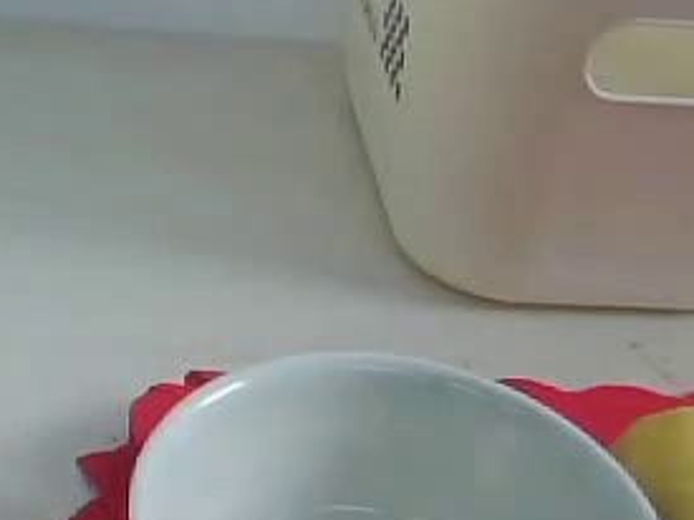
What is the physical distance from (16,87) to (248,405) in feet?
1.000

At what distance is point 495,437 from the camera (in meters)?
0.332

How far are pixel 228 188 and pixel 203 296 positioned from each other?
83mm

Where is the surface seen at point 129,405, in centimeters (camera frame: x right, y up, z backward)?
(-6.9, -4.6, -39.1)

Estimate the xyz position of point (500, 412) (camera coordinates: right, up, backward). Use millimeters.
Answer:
(40, -40, -330)

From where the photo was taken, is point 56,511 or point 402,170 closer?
point 56,511

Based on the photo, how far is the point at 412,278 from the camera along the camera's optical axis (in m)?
0.478

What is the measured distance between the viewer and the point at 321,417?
1.111 feet

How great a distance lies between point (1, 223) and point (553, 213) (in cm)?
20.6

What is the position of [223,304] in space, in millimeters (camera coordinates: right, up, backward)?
(-44, -16, -447)

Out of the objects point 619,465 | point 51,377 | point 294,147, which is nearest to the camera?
point 619,465

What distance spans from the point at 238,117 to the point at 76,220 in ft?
0.395

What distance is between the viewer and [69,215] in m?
0.483

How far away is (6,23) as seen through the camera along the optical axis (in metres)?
0.632

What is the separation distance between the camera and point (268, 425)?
1.090 ft

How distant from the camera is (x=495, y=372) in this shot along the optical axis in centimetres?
43.6

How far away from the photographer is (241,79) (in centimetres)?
61.2

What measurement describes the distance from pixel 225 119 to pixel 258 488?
0.868 feet

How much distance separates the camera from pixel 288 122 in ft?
1.899

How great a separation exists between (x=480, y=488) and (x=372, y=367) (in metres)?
0.044

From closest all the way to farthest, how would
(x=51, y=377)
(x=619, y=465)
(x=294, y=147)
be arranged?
1. (x=619, y=465)
2. (x=51, y=377)
3. (x=294, y=147)

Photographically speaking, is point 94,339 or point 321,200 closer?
point 94,339

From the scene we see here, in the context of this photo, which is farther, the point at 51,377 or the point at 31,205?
the point at 31,205
